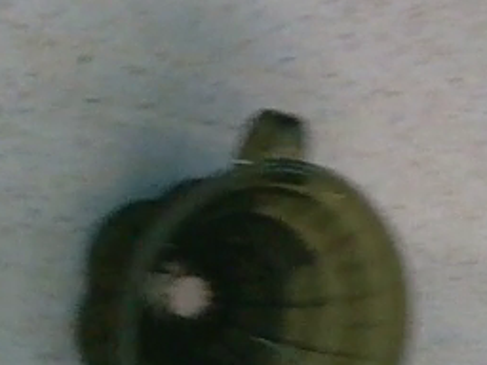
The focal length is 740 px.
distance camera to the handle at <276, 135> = 26 centimeters
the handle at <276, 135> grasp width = 2 centimeters
